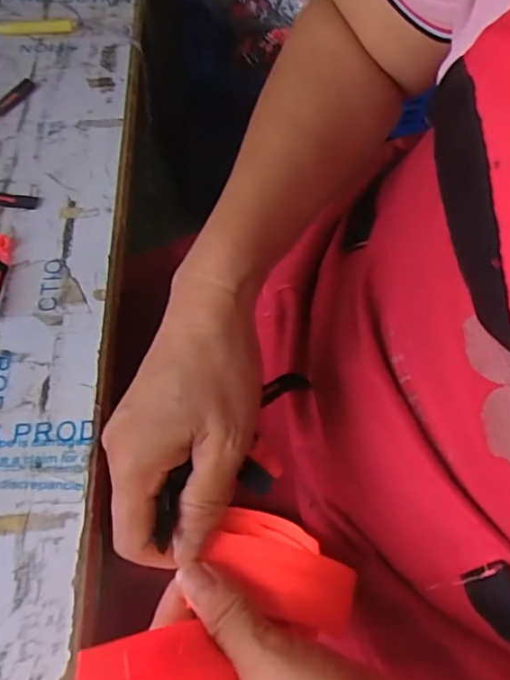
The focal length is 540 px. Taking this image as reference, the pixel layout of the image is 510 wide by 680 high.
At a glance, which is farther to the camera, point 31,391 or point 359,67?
point 31,391

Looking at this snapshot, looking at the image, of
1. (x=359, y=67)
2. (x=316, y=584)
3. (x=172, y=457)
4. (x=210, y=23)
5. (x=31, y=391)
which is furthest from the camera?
(x=210, y=23)

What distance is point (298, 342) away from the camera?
37.0 cm

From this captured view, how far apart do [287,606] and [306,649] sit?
3.5 centimetres

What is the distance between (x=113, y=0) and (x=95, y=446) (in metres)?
0.45

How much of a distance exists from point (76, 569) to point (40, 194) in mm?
271

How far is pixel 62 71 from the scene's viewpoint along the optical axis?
47.7cm

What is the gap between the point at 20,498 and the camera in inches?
12.75

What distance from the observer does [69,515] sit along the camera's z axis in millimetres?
320

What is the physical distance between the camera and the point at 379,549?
312mm

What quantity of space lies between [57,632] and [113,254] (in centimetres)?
23.7

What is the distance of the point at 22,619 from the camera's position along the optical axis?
298mm

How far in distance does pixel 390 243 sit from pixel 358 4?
0.14 m

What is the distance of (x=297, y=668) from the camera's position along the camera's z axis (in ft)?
0.72

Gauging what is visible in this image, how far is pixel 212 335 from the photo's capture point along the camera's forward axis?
0.821 ft

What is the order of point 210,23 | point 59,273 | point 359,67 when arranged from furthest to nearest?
point 210,23 > point 59,273 > point 359,67

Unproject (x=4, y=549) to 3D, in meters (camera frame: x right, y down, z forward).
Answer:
(-0.137, 0.114, 0.312)

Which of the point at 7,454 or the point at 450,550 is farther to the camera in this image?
the point at 7,454

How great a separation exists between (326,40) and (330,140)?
0.06m

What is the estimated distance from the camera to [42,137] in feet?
1.47

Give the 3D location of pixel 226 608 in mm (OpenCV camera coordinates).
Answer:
(-12, 116, 247)

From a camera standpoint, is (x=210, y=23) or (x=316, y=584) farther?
(x=210, y=23)

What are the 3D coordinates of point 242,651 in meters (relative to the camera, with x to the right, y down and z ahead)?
(-0.005, 0.125, 0.230)
